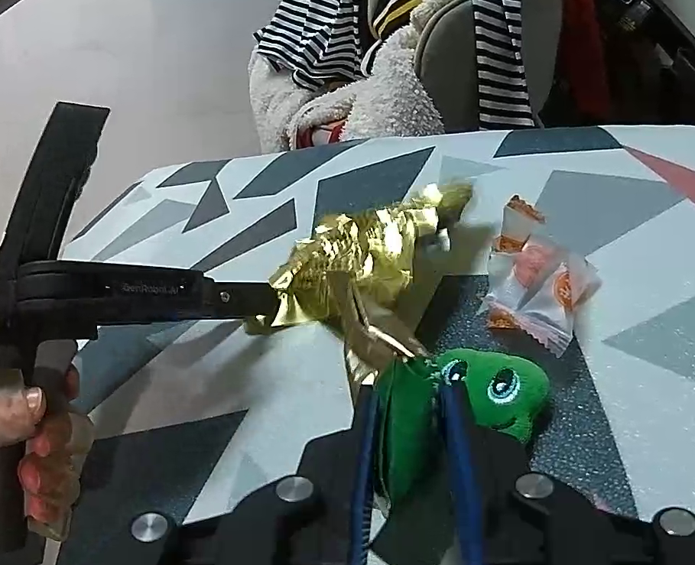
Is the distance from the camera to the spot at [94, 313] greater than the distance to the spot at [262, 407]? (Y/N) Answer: N.
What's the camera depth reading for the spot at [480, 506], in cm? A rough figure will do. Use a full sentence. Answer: Looking through the camera, the spot at [480, 506] is about 7cm away.
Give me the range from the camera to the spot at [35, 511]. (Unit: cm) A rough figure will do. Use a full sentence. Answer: The distance from the camera to the spot at [35, 511] comes out to 17cm.
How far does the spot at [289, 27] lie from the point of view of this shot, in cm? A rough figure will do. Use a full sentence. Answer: Relative to the camera, the spot at [289, 27] sits at a depth of 82cm.
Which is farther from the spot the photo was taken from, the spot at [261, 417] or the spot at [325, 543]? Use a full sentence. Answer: Comparing how far the spot at [261, 417] and the spot at [325, 543] are from the camera, the farther is the spot at [261, 417].
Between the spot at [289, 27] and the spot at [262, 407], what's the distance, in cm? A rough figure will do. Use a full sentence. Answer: From the spot at [289, 27] to the spot at [262, 407] it is 81cm.
